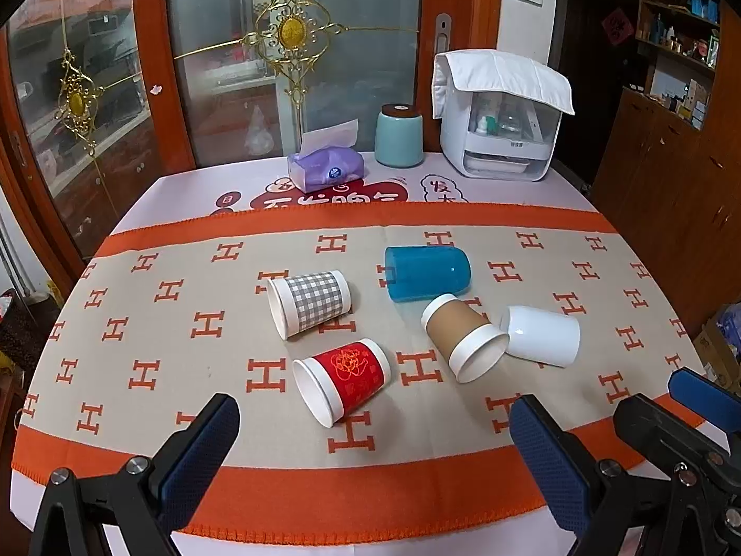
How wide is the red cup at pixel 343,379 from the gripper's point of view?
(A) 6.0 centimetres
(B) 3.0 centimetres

A

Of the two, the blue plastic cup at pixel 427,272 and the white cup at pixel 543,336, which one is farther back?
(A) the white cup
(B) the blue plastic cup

B

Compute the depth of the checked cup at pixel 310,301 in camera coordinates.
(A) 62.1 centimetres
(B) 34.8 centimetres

B

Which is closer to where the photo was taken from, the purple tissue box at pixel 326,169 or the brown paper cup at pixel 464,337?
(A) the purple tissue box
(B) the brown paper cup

B

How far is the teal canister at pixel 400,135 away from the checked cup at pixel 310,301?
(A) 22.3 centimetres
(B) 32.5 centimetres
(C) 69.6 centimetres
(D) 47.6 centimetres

D

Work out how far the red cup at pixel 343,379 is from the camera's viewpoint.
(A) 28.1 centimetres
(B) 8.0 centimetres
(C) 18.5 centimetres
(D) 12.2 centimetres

A

